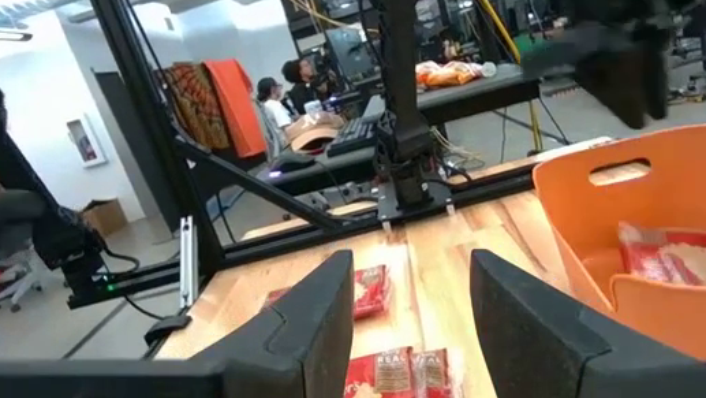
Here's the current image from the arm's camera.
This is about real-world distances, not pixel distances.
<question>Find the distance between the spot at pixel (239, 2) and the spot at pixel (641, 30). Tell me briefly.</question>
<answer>About 492.1 centimeters.</answer>
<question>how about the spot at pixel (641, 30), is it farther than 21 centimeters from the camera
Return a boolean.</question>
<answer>True</answer>
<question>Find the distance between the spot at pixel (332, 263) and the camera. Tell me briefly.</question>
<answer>Approximately 9.7 centimeters.</answer>
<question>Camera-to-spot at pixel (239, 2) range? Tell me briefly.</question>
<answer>Approximately 461.8 centimeters.</answer>
